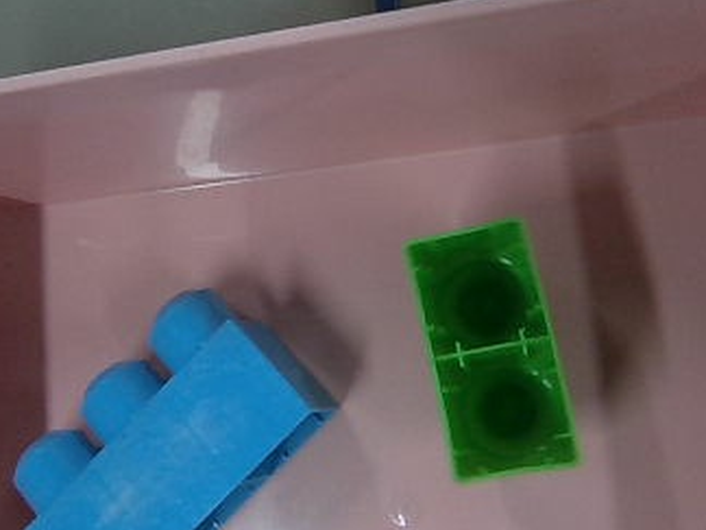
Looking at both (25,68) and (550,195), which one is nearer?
(550,195)

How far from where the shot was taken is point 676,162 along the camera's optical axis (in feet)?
1.02

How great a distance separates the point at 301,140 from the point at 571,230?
88 mm

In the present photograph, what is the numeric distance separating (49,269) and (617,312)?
19.3cm

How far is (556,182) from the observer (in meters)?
0.32

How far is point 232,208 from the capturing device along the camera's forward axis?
1.120 feet

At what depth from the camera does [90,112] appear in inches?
10.53

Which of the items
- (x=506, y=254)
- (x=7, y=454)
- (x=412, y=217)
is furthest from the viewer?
(x=7, y=454)

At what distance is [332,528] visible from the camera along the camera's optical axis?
32.4 centimetres

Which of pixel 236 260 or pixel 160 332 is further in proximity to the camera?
pixel 236 260

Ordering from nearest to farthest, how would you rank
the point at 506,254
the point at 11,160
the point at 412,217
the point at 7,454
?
the point at 506,254 < the point at 11,160 < the point at 412,217 < the point at 7,454

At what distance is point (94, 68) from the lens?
0.25 m

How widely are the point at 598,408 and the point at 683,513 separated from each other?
3.7 cm

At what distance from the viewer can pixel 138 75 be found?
0.808ft

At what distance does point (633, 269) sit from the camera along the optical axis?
0.31 m

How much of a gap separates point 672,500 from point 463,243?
10.1 cm

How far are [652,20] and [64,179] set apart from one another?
0.19 metres

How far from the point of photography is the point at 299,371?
0.32m

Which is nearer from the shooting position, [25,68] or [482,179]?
[482,179]

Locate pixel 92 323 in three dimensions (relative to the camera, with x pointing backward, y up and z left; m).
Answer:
(-0.349, -0.020, 0.090)

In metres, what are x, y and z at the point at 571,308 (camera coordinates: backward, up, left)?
(-0.314, -0.013, -0.067)

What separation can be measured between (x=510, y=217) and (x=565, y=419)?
7.5 cm

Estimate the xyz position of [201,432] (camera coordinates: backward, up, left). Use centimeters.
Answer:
(-29.9, -5.0, 4.5)
